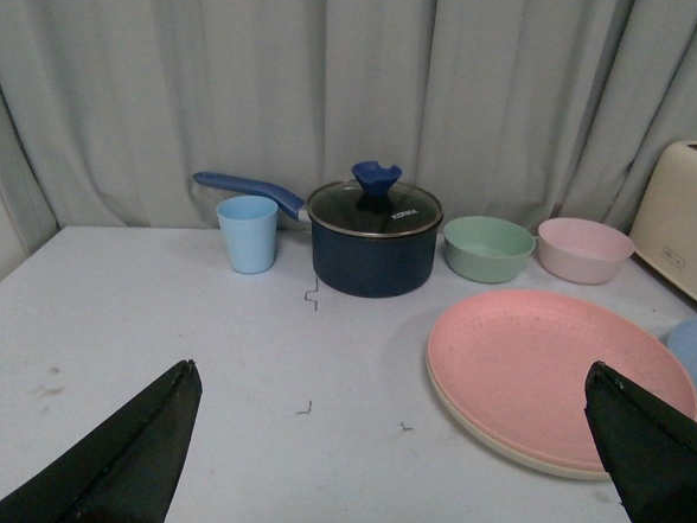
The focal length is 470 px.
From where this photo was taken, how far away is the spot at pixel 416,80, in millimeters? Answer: Depth: 583 millimeters.
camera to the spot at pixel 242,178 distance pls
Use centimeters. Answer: 64.5 centimeters from the camera.
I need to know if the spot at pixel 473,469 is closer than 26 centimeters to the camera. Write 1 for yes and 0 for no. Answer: 0
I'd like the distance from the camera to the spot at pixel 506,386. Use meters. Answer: Looks like 0.442 meters.
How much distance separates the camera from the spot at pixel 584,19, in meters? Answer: I'd estimate 0.549 meters.
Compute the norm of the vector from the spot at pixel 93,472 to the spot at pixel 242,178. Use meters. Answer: The distance is about 0.605 meters.
